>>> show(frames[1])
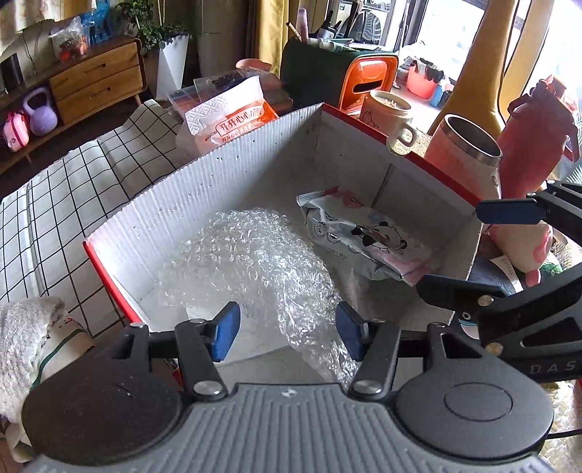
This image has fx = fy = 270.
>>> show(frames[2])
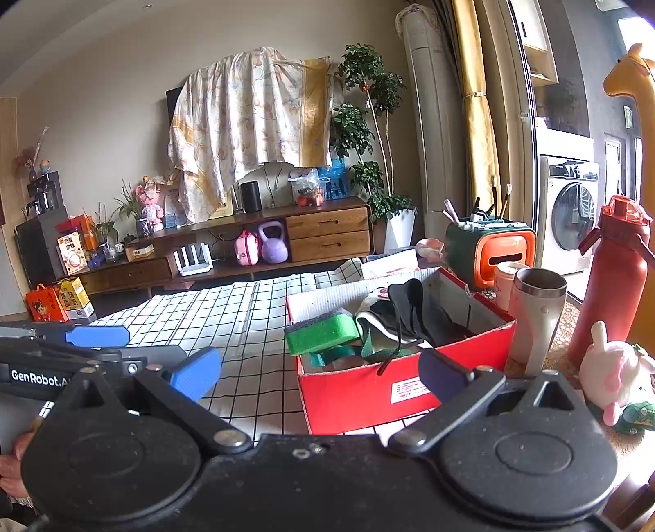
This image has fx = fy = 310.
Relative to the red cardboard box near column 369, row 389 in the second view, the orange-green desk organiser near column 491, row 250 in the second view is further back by 9.5in.
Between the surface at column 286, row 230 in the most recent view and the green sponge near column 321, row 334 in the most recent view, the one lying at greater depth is the surface at column 286, row 230 in the most recent view.
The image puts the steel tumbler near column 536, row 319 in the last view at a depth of 12.4in.
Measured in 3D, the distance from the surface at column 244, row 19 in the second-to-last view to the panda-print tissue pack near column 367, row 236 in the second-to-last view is 59.7in.
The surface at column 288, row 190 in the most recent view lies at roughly 79.5in from the camera.
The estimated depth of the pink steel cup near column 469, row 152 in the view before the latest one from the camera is 8.9in.
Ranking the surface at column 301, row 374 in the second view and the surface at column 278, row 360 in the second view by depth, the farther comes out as the surface at column 278, row 360 in the second view.
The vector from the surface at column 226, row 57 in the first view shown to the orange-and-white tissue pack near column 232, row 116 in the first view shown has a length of 54.7in.
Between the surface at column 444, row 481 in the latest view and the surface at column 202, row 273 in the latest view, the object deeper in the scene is the surface at column 202, row 273 in the latest view.
